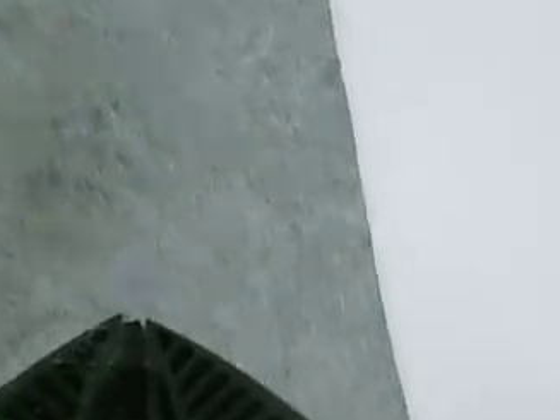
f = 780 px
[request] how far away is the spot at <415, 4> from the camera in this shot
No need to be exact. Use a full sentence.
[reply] The depth of the spot at <415, 4> is 47 cm.
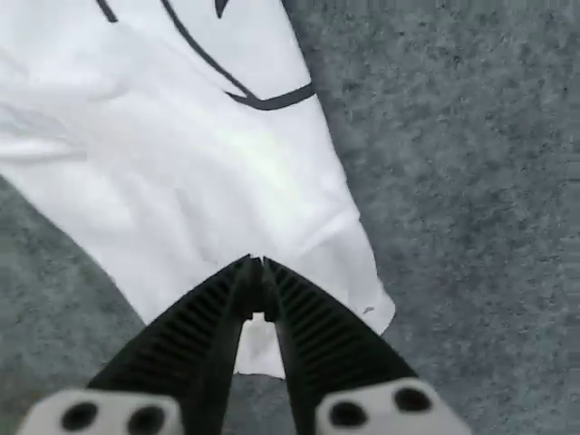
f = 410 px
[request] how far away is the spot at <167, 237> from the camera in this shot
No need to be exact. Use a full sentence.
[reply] The depth of the spot at <167, 237> is 17 cm.
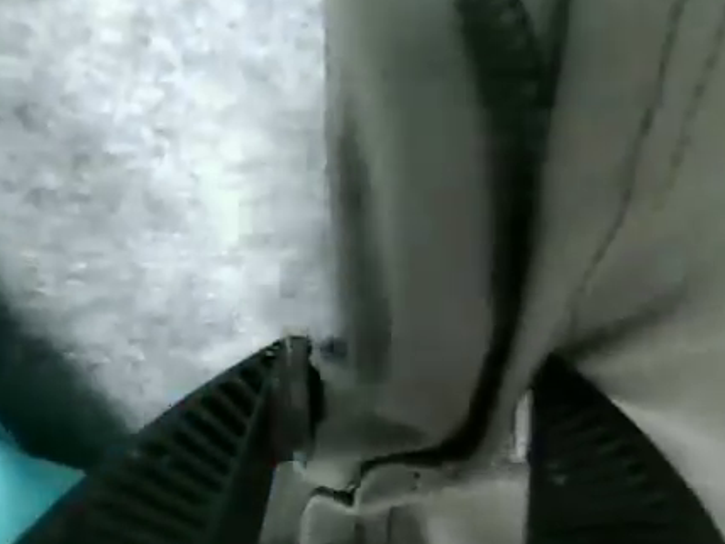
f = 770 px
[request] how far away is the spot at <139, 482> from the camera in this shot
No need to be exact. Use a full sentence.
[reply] The depth of the spot at <139, 482> is 9 cm.
